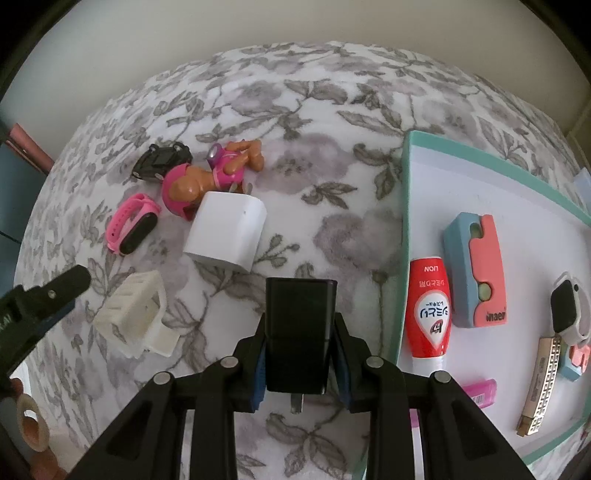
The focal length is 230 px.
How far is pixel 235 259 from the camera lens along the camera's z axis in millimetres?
121

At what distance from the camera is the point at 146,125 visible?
0.23m

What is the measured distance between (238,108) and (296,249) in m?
0.17

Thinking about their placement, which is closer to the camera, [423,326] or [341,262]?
[423,326]

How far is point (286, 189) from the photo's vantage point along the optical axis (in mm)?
157

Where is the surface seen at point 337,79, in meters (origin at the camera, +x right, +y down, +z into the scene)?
(0.042, -0.201, 0.192)

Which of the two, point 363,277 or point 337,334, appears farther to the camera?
point 363,277

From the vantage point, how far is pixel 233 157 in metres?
0.15

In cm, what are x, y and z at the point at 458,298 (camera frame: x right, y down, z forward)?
(8.9, 2.2, 10.4)

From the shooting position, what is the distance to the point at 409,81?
0.18 meters

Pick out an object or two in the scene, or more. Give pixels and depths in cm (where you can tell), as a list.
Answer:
- floral blanket [296,111]: 17.9 cm
- gold patterned bar [542,384]
- white charger cube [226,230]: 12.4 cm
- pink lighter [480,395]
- pale band [568,306]
- pink watch band [132,223]

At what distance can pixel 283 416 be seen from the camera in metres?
0.11

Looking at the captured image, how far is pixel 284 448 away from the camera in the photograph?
0.11m

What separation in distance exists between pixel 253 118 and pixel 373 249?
0.536 ft

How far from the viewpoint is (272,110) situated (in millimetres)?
184

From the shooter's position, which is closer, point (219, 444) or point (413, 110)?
point (219, 444)

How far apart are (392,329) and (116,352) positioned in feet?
0.71

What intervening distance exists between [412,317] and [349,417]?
70mm
